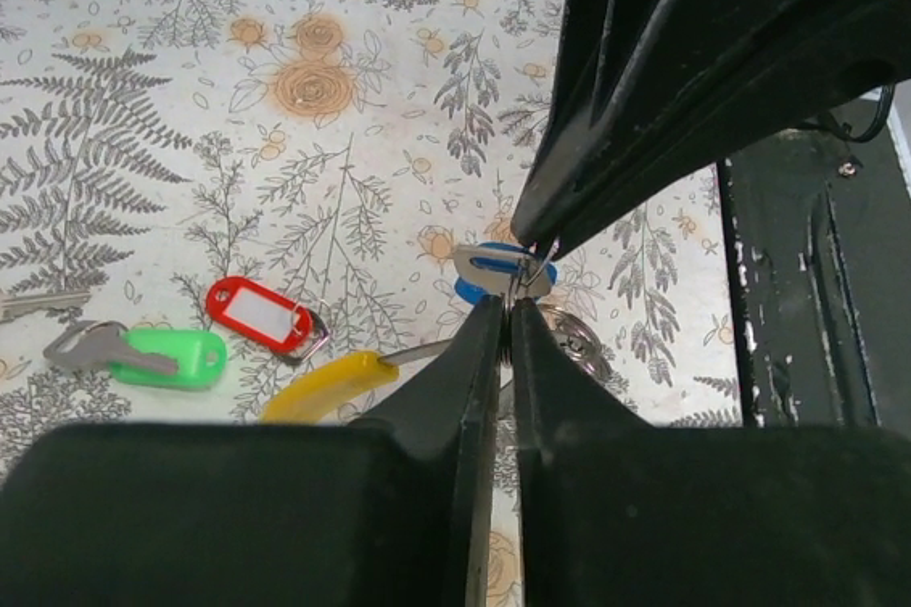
Q1. is the red-tagged key near (242, 305) less than 1.7 inches across
Reply YES or NO.
A1. YES.

Q2. what sideways direction should the green-tagged key near (198, 350) move in to be centred in the image horizontally?
A2. Right.

